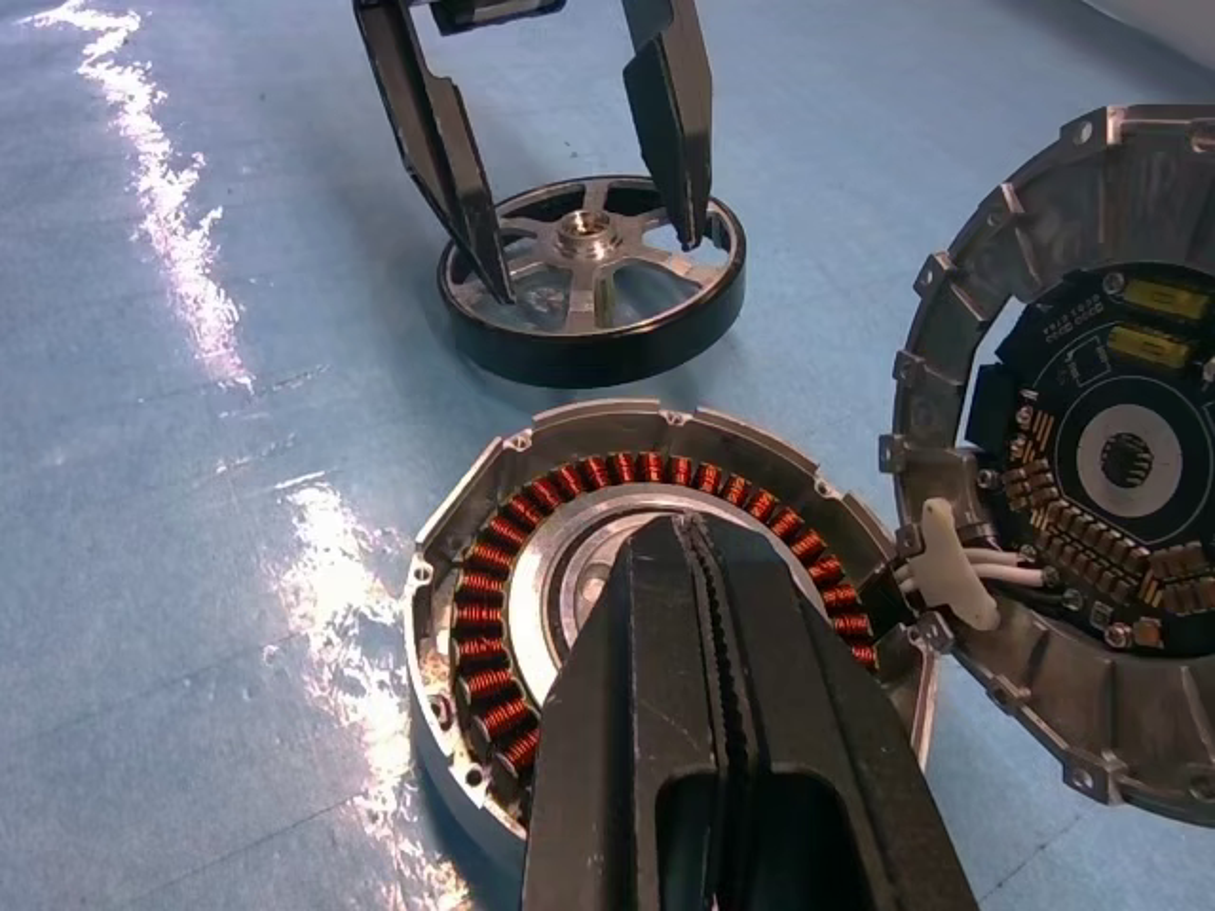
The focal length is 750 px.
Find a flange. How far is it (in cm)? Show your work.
Location: (614, 308)
Endpoints: (439, 281), (743, 281)
Size in pixels = 743 − 439 = 304 px
Physical size ≈ 8.5 cm
Distance = focal length × physical size ÷ size in pixels = 750 × 8.5 ÷ 304 = 21.0 cm
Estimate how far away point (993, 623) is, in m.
0.123
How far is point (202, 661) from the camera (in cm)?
15.0
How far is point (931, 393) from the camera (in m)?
0.137
